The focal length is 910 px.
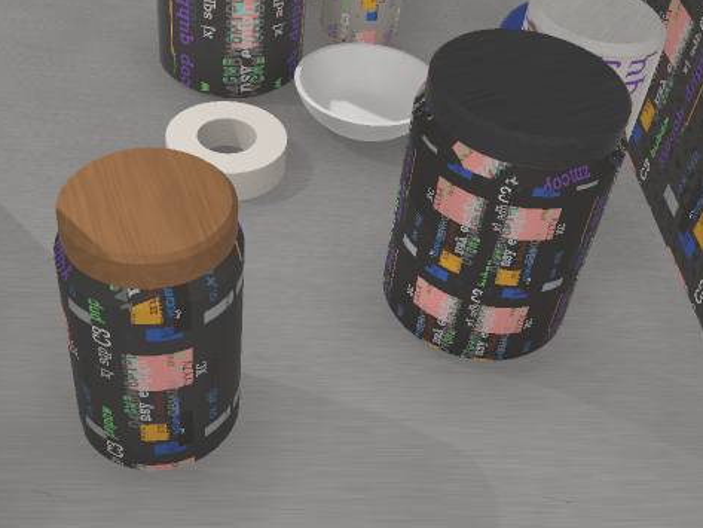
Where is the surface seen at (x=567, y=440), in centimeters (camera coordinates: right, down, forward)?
(9.3, 7.6, 39.3)

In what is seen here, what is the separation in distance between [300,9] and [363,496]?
297mm

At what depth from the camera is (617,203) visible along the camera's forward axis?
516 millimetres

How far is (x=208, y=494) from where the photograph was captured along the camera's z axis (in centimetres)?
35.8

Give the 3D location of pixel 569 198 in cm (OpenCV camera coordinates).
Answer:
(8.4, -2.5, 35.0)

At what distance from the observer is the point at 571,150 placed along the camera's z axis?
13.27 inches

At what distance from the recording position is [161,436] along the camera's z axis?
341 millimetres

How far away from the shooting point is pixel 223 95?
0.54 m

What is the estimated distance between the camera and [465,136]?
34.4 cm

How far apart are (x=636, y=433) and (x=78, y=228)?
253 mm

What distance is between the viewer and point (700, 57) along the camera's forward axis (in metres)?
0.82

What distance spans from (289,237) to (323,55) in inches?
5.54

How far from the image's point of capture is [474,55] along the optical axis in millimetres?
370

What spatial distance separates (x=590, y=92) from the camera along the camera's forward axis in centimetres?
35.8

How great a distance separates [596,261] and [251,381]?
197 millimetres

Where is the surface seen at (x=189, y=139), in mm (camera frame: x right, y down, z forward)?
(-86, -67, 487)
